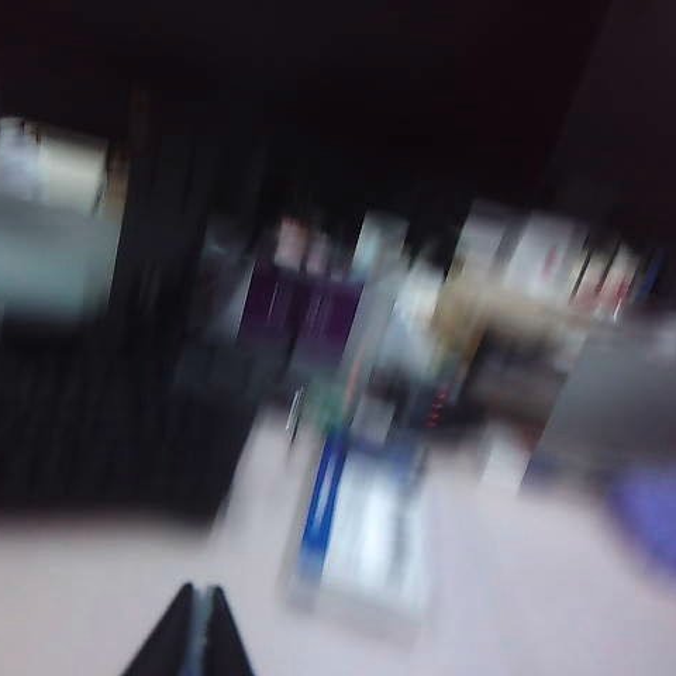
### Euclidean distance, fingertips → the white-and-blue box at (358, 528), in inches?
17.2 in

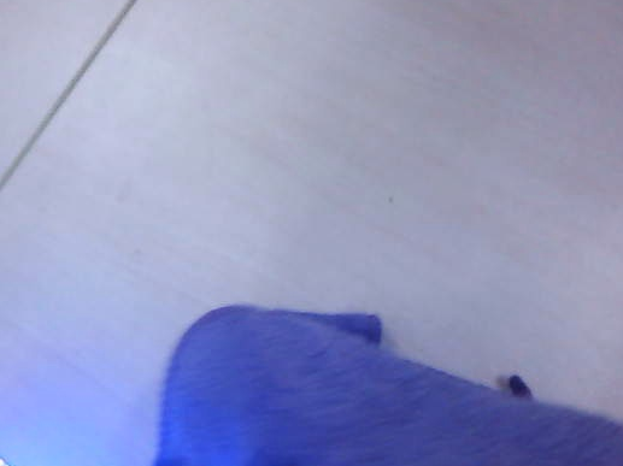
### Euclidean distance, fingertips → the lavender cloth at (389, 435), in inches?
4.2 in

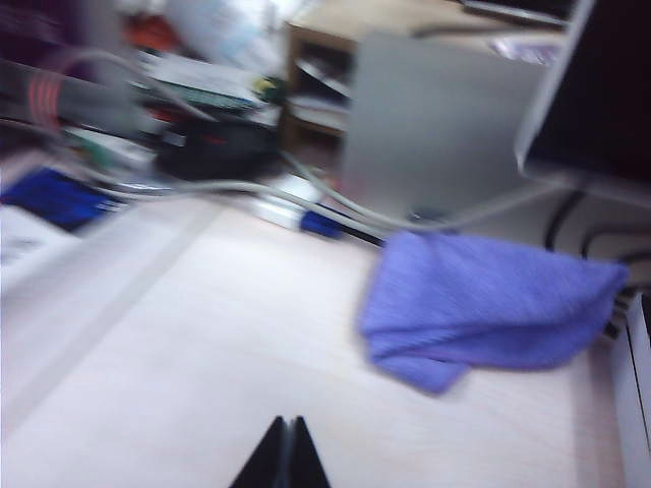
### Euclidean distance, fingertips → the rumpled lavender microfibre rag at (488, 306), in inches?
8.9 in

